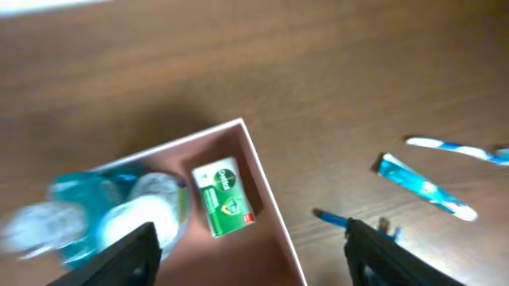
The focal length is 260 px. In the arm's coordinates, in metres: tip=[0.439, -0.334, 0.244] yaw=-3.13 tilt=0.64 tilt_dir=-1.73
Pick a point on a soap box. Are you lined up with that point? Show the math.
Soap box: at (225, 198)
Where the gripper would land if it went straight down: (231, 203)
Offset right in the picture ≈ -0.007 m
Offset up in the picture ≈ 0.006 m
Picture right, in the arm's axes = (cos(yaw), sin(yaw)) = (cos(-3.13), sin(-3.13)) = (-1.000, -0.012)
Picture up, in the arm's axes = (-sin(yaw), cos(yaw)) = (0.012, -1.000)
Move = offset right × picture right + offset up × picture up = -0.007 × (-1.000, -0.012) + 0.006 × (0.012, -1.000) = (0.007, -0.006) m
Target = tip + move = (0.439, -0.334) + (0.007, -0.006) = (0.446, -0.340) m
Length of the move = √(0.007² + (-0.006)²) = 0.009 m
Lined up (within 0.02 m)? 0.009 < 0.02, so yes
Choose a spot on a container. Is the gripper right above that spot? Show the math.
Container: at (262, 183)
Where the gripper would land if it went straight down: (231, 203)
Offset right in the picture ≈ 0.031 m
Offset up in the picture ≈ 0.024 m
Picture right, in the arm's axes = (cos(yaw), sin(yaw)) = (cos(-3.13), sin(-3.13)) = (-1.000, -0.012)
Picture up, in the arm's axes = (-sin(yaw), cos(yaw)) = (0.012, -1.000)
Move = offset right × picture right + offset up × picture up = 0.031 × (-1.000, -0.012) + 0.024 × (0.012, -1.000) = (-0.031, -0.024) m
Target = tip + move = (0.439, -0.334) + (-0.031, -0.024) = (0.408, -0.358) m
Length of the move = √((-0.031)² + (-0.024)²) = 0.039 m
Lined up (within 0.02 m)? 0.039 ≥ 0.02, so no
